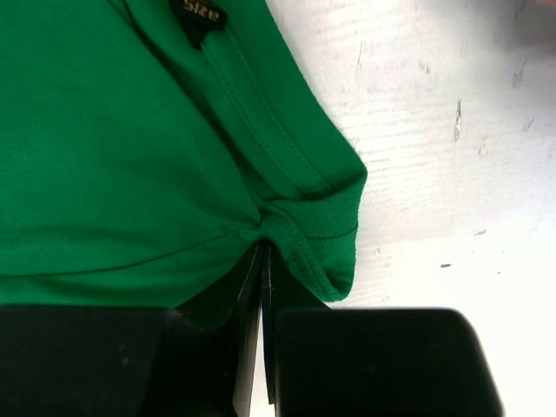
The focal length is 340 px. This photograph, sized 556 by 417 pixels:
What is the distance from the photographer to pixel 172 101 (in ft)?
0.400

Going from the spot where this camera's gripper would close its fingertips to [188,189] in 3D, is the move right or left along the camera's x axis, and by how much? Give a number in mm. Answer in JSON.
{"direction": "left", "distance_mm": 30}

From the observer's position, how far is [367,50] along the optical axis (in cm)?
11.8

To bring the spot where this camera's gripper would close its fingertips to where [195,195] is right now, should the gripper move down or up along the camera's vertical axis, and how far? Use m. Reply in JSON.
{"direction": "up", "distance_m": 0.024}

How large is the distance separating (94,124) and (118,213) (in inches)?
1.45

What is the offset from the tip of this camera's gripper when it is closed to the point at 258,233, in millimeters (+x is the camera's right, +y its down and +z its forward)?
(-2, -8, -3)

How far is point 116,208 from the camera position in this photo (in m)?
0.141

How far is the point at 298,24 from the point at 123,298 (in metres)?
0.140

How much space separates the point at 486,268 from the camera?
0.164 metres

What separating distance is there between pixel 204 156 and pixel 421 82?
0.085 metres

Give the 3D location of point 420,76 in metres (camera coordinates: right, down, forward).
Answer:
(0.051, -0.050, 0.122)

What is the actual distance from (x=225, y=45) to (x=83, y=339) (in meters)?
0.107

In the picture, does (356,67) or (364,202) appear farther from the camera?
(364,202)

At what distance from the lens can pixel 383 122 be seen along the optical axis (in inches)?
5.10

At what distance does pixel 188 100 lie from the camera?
0.403ft

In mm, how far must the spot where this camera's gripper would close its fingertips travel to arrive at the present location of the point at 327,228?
29

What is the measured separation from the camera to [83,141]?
12.8 cm

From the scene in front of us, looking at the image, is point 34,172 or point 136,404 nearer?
point 136,404

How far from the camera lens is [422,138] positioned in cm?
13.3

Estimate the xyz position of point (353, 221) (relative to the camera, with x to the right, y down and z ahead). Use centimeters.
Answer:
(3.2, 0.3, 14.4)

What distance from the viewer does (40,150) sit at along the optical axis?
0.423ft

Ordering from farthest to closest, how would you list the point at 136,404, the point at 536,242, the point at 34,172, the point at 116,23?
the point at 536,242 > the point at 34,172 > the point at 116,23 > the point at 136,404

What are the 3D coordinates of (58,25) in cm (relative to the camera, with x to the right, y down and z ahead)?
(-7.2, -6.2, 11.0)

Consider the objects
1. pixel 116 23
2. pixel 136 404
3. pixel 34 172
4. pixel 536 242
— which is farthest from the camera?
pixel 536 242

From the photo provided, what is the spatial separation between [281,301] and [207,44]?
0.287ft

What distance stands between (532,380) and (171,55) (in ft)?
0.855
